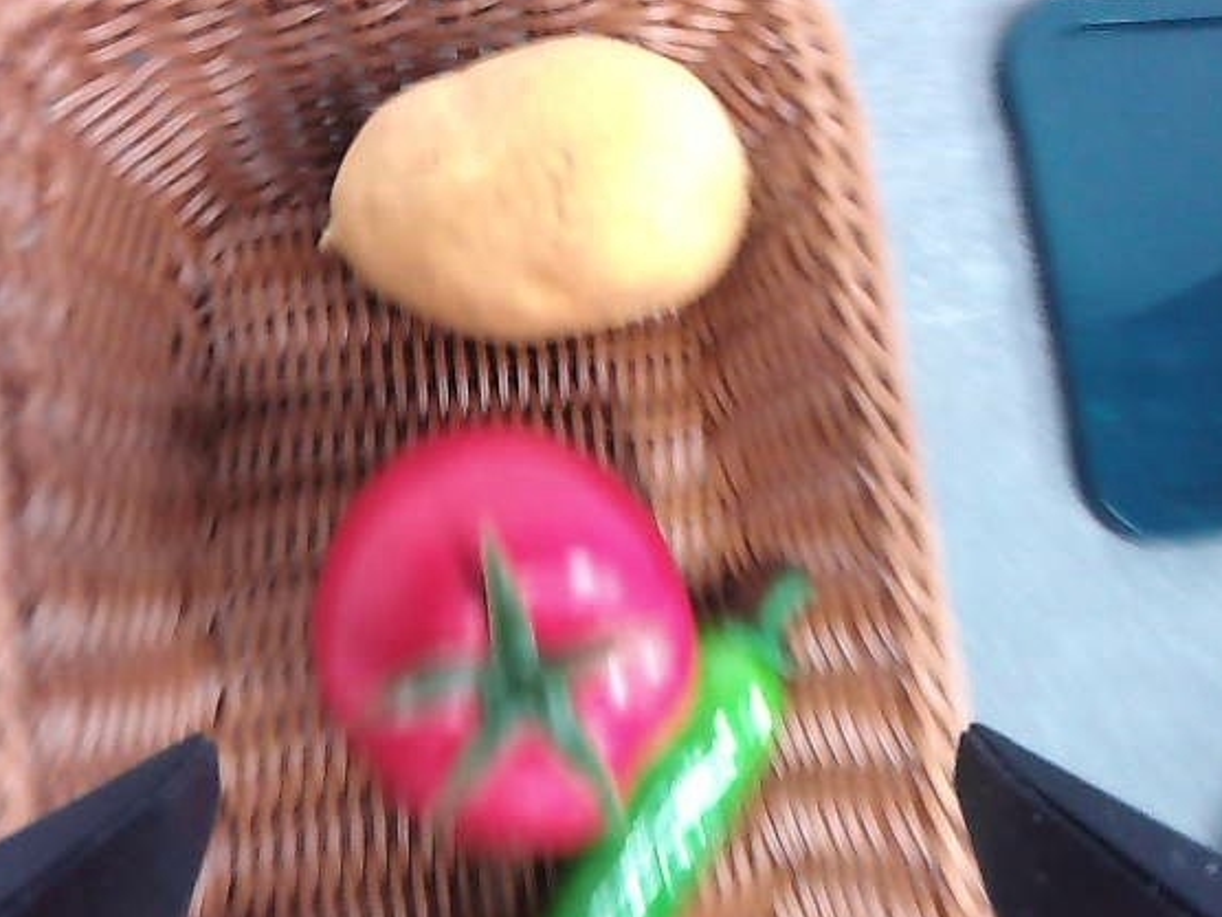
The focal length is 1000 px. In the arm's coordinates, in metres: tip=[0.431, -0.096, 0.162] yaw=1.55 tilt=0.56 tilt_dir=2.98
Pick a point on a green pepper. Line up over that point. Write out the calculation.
Green pepper: pixel (616, 907)
Where the gripper would land: (569, 744)
Error right in the image ≈ 0.014 m
Error up in the image ≈ -0.036 m
Image right, in the arm's axes = (cos(yaw), sin(yaw)) = (cos(1.55), sin(1.55)) = (0.021, 1.000)
Image up, in the arm's axes = (-sin(yaw), cos(yaw)) = (-1.000, 0.021)
Move = error right × image right + error up × image up = 0.014 × (0.021, 1.000) + (-0.036) × (-1.000, 0.021) = (0.036, 0.013) m
Goal = tip + move = (0.431, -0.096) + (0.036, 0.013) = (0.467, -0.083) m
Length of the move = √(0.036² + 0.013²) = 0.038 m
Lined up before moving (within 0.02 m)? 0.038 ≥ 0.02, so no
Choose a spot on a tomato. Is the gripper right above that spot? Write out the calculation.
Tomato: pixel (504, 636)
Where the gripper would land: (569, 744)
Error right in the image ≈ -0.012 m
Error up in the image ≈ 0.019 m
Image right, in the arm's axes = (cos(yaw), sin(yaw)) = (cos(1.55), sin(1.55)) = (0.021, 1.000)
Image up, in the arm's axes = (-sin(yaw), cos(yaw)) = (-1.000, 0.021)
Move = error right × image right + error up × image up = -0.012 × (0.021, 1.000) + 0.019 × (-1.000, 0.021) = (-0.019, -0.012) m
Goal = tip + move = (0.431, -0.096) + (-0.019, -0.012) = (0.412, -0.108) m
Length of the move = √((-0.019)² + (-0.012)²) = 0.022 m
Lined up (within 0.02 m)? 0.022 ≥ 0.02, so no
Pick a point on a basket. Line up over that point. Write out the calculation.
Basket: pixel (172, 385)
Where the gripper would land: (569, 744)
Error right in the image ≈ -0.093 m
Error up in the image ≈ 0.084 m
Image right, in the arm's axes = (cos(yaw), sin(yaw)) = (cos(1.55), sin(1.55)) = (0.021, 1.000)
Image up, in the arm's axes = (-sin(yaw), cos(yaw)) = (-1.000, 0.021)
Move = error right × image right + error up × image up = -0.093 × (0.021, 1.000) + 0.084 × (-1.000, 0.021) = (-0.086, -0.091) m
Goal = tip + move = (0.431, -0.096) + (-0.086, -0.091) = (0.345, -0.187) m
Length of the move = √((-0.086)² + (-0.091)²) = 0.125 m
Lined up before moving (within 0.02 m)? 0.125 ≥ 0.02, so no
